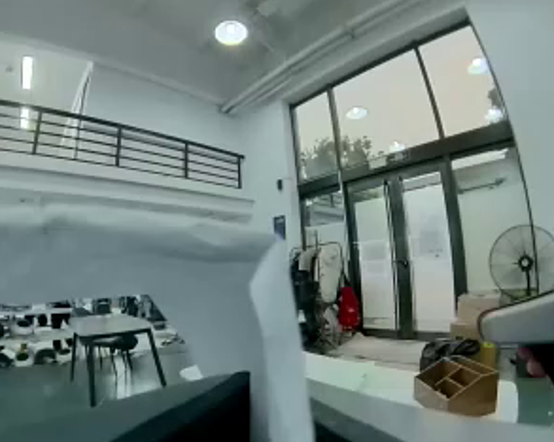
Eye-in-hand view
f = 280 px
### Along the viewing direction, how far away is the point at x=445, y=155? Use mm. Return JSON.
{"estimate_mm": 3564}

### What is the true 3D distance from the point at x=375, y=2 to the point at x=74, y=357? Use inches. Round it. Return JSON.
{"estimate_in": 250}

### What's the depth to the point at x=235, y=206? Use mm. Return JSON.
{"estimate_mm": 5354}

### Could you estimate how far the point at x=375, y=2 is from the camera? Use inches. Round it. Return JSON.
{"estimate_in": 145}

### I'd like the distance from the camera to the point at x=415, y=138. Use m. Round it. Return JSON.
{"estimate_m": 3.87}

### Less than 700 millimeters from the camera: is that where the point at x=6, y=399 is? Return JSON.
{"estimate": false}

